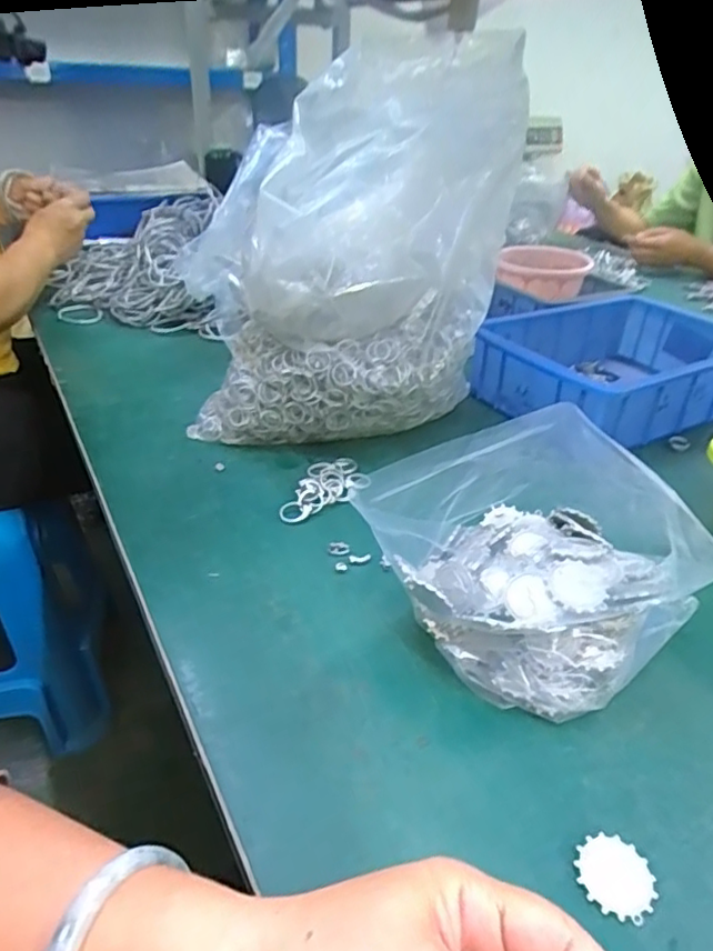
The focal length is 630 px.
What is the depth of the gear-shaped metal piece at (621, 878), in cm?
28.8
